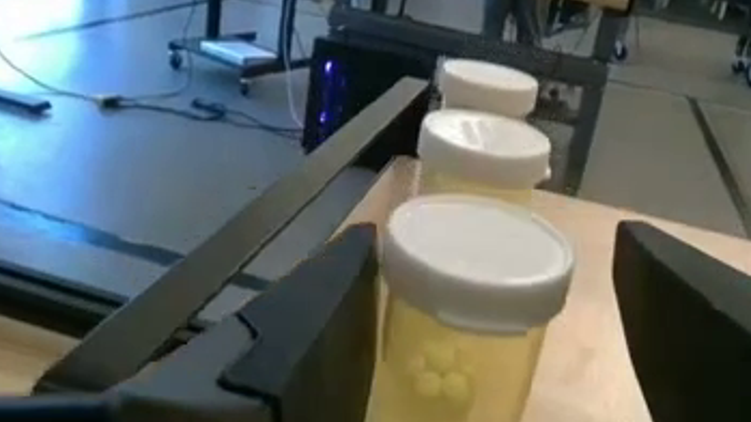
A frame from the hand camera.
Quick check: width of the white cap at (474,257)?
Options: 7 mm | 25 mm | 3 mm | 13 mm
25 mm
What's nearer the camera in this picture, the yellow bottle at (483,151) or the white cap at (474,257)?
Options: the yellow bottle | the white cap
the white cap
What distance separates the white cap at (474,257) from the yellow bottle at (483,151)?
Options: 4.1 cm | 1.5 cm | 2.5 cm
4.1 cm
